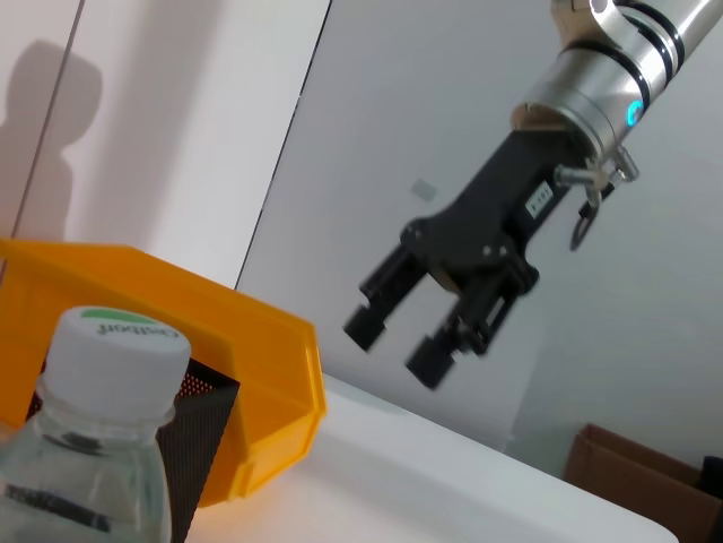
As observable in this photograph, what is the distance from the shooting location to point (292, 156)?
0.91 meters

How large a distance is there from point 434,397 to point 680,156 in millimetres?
2111

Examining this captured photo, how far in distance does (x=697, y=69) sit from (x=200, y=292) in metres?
2.53

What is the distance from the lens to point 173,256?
2.479 ft

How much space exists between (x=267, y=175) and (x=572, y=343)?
2076mm

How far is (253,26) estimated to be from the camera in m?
0.75

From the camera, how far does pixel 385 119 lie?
0.88 meters

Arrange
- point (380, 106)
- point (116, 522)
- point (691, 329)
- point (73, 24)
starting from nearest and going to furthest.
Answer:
1. point (116, 522)
2. point (73, 24)
3. point (380, 106)
4. point (691, 329)

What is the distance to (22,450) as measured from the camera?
0.16m

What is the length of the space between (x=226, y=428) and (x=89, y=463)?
0.811ft

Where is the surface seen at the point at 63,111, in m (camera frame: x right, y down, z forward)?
(-0.225, -0.127, 0.539)

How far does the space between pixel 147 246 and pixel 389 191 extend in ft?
1.04

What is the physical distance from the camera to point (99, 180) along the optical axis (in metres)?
0.60

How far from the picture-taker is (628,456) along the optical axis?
2.65m

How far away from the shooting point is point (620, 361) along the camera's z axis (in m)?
2.66

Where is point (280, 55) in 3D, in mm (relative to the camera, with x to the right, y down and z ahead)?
(-87, -260, 821)

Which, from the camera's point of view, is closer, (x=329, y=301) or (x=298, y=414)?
(x=298, y=414)

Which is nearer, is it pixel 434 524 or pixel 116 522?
pixel 116 522

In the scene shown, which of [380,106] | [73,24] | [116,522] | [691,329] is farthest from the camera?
[691,329]

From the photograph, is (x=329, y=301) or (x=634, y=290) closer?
(x=329, y=301)

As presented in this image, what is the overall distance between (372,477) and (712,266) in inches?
93.23

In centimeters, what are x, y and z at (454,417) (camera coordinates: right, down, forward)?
(12.5, 17.9, 86.3)

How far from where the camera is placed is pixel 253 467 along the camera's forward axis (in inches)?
16.33
